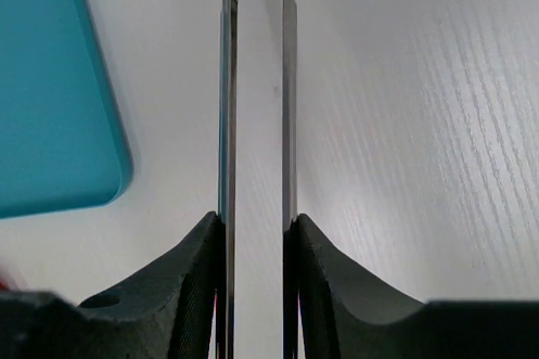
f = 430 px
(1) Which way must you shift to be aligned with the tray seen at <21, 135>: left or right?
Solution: left
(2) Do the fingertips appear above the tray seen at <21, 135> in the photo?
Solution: no
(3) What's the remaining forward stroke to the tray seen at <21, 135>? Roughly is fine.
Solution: 11 centimeters
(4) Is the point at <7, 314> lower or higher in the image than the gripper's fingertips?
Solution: lower
